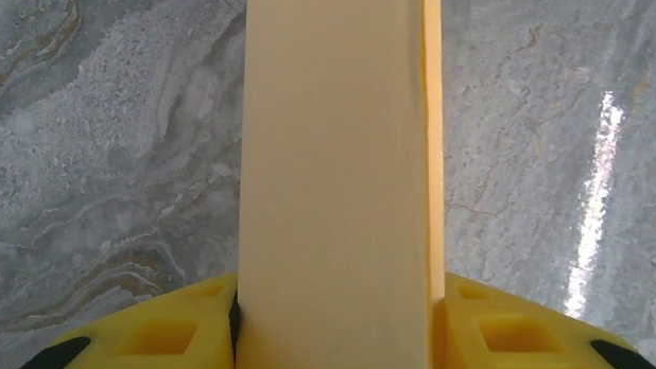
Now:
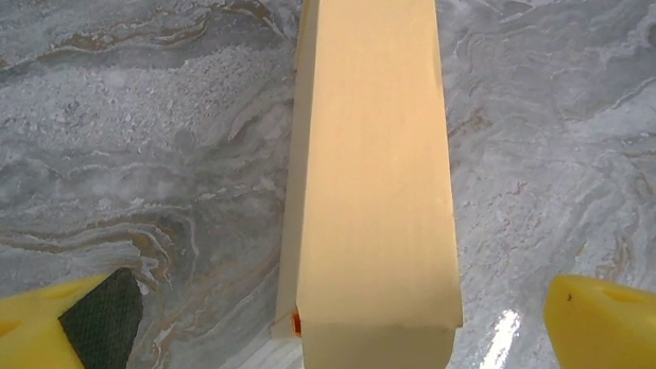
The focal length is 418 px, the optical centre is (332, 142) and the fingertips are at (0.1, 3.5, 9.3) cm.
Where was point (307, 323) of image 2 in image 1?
out of view
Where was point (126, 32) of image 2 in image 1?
[7, 63]
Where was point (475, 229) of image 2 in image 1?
[484, 119]
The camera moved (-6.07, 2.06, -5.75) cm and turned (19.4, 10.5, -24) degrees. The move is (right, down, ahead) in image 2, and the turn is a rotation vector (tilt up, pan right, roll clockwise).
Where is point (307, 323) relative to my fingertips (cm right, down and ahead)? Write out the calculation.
Match in image 1: out of view, so can't triangulate
Depth by eye ~ 10.3 cm
Right of the camera = (x - centre x) * depth / focal length = (307 - 332) * 10.3 / 418 = -0.6 cm
Down from the camera = (y - centre y) * depth / focal length = (323 - 142) * 10.3 / 418 = 4.5 cm
Offset = (right, down, depth) - fingertips = (-0.6, 4.5, 10.3) - (0.1, 3.5, 9.3) = (-0.7, 1.0, 1.0) cm
Between the fingers? maybe
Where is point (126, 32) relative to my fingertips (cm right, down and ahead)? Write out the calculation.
Match in image 1: (7, 63)
Lens distortion: small
With the camera's turn undone = (7, 63) rotated by (-19.4, -10.5, 24) degrees = (-67, 46)
Disparity in x = -67 - 126 = -193 px
Pixels from centre = -67 - 332 = -399 px
Depth = (focal length * move right - pixels from centre * move ahead) / disparity = (418 * (-6.07) - (-399) * (-5.75)) / (-193) = (-2537.26 - 2294.25) / (-193) = -4831.51 / (-193) = 25.0 cm
Right of the camera = (x - centre x) * depth / focal length = (126 - 332) * 25.0 / 418 = -12.3 cm
Down from the camera = (y - centre y) * depth / focal length = (32 - 142) * 25.0 / 418 = -6.6 cm
Offset = (right, down, depth) - fingertips = (-12.3, -6.6, 25.0) - (0.1, 3.5, 9.3) = (-12.4, -10.1, 15.7) cm
Between the fingers? no
